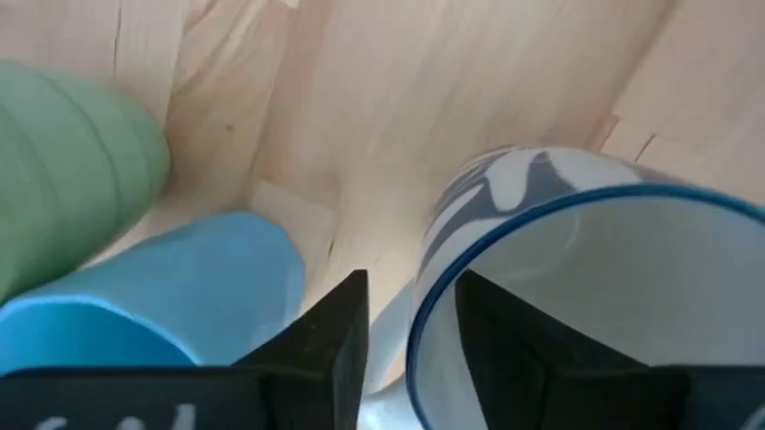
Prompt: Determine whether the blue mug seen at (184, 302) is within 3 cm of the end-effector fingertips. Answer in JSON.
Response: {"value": false}

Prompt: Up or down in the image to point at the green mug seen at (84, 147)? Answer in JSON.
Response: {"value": "up"}

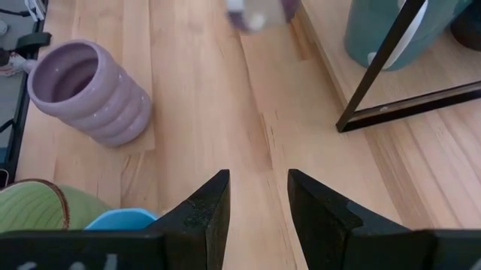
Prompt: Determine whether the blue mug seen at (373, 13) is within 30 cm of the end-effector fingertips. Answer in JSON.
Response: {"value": true}

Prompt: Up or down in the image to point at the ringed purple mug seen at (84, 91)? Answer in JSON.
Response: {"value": "up"}

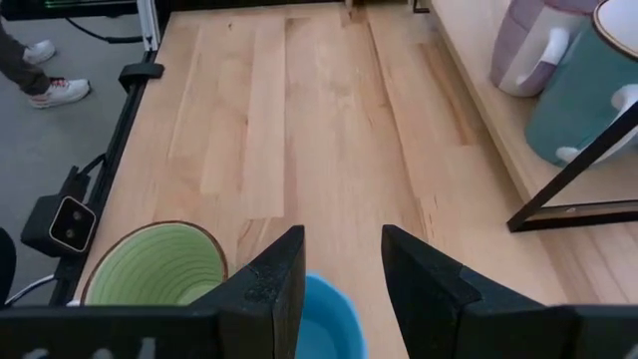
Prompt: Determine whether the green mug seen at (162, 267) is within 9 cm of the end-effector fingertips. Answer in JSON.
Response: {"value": false}

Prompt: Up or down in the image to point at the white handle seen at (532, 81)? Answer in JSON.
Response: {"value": "up"}

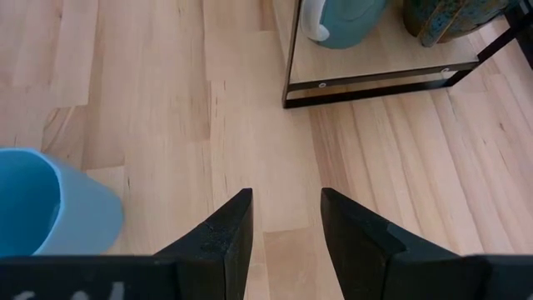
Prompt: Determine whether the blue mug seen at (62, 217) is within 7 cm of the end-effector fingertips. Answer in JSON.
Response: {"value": false}

